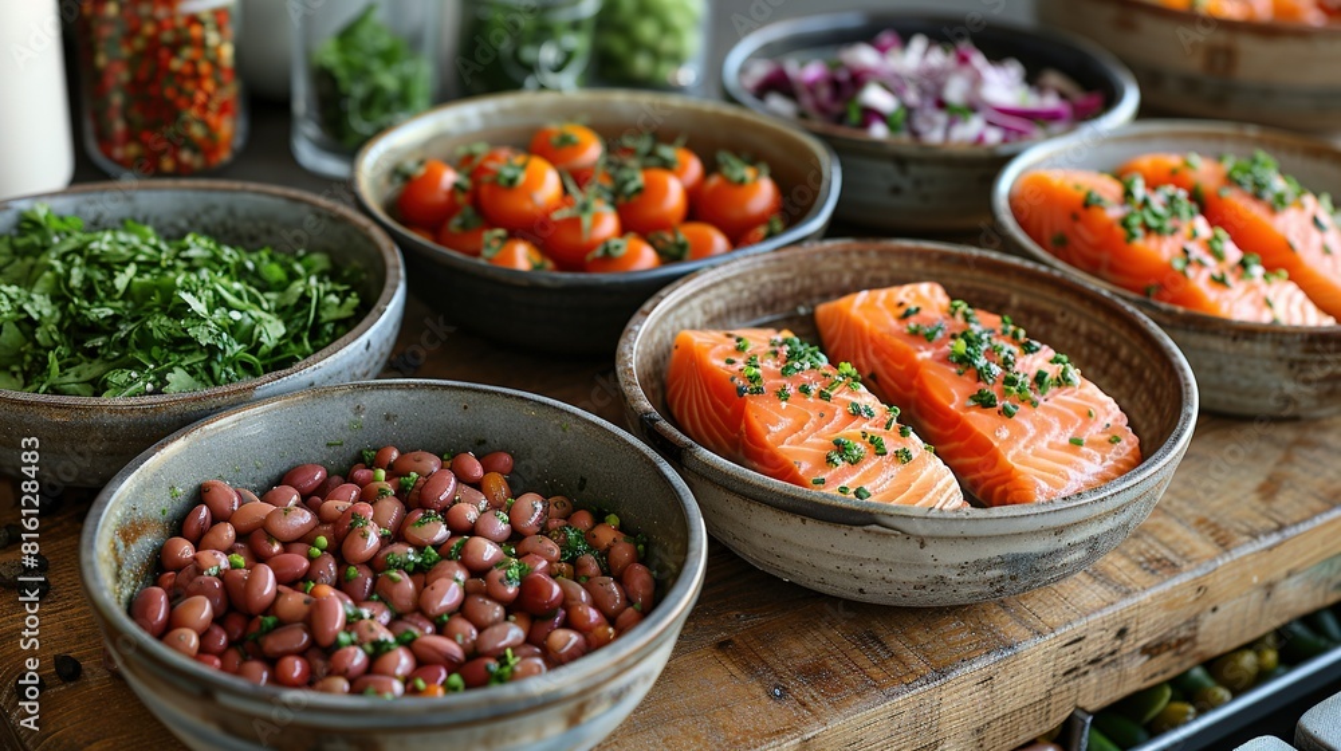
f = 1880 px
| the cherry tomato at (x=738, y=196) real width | 4 cm. |
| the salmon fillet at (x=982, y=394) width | 5 cm. |
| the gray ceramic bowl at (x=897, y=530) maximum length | 18 cm. |
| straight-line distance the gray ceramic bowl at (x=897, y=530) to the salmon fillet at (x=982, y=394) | 9 cm. |
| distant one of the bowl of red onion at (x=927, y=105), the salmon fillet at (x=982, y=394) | The bowl of red onion. |
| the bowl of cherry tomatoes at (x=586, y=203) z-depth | 74 cm. |
